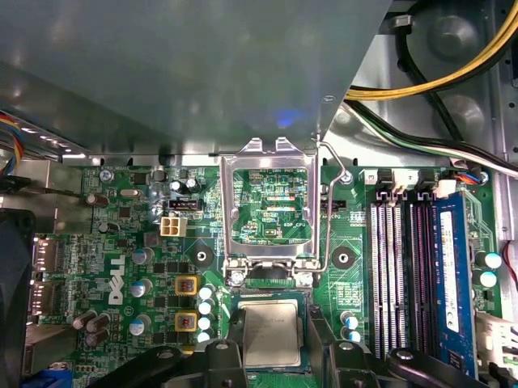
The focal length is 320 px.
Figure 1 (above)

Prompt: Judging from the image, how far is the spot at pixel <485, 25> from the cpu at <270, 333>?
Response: They're about 219 millimetres apart.

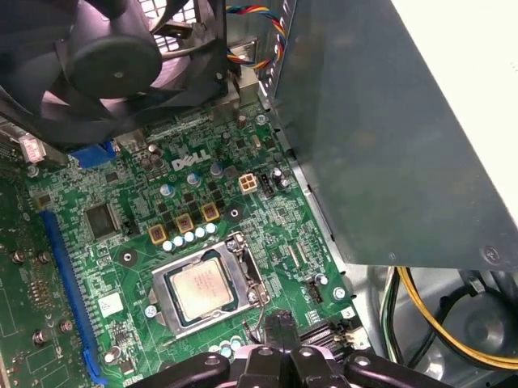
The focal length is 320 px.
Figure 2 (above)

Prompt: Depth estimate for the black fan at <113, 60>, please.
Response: Maybe 121 millimetres.

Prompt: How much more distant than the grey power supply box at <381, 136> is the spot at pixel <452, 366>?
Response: By about 96 millimetres.

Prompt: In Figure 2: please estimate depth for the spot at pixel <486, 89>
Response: I'd estimate 88 millimetres.

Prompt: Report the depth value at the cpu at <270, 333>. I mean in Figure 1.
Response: It's 156 millimetres away.

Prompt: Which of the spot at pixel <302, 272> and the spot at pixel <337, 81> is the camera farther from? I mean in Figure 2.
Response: That would be the spot at pixel <302, 272>.

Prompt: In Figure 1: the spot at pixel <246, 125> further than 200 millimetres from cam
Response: No.

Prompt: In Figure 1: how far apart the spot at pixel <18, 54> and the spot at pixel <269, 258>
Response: About 127 millimetres apart.

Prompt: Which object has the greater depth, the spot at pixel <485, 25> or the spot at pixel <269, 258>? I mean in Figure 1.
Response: It's the spot at pixel <485, 25>.

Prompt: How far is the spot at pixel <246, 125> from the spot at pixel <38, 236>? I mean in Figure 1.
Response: That's roughly 130 millimetres.

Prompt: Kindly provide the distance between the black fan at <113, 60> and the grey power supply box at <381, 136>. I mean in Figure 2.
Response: Estimated: 107 millimetres.

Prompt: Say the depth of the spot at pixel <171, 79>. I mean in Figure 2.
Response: I'd estimate 168 millimetres.

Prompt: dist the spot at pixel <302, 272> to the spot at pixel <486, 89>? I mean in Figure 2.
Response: The distance is about 154 millimetres.

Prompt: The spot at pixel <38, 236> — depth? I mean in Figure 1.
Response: The spot at pixel <38, 236> sits about 172 millimetres away.

